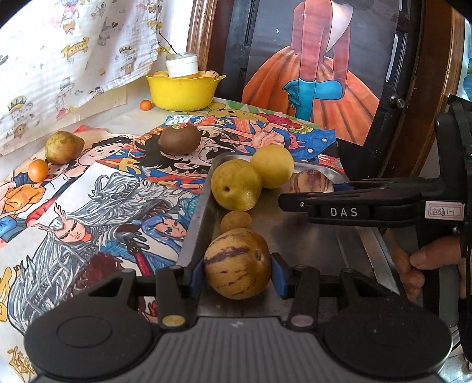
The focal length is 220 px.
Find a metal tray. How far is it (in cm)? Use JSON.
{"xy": [313, 236], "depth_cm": 22.4}
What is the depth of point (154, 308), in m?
0.130
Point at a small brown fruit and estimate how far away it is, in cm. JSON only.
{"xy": [236, 221], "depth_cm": 19.5}
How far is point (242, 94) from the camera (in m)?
0.849
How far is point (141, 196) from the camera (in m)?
0.233
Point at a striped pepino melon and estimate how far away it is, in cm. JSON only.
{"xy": [237, 264], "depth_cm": 12.5}
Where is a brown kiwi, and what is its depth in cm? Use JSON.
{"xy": [179, 138], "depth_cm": 30.2}
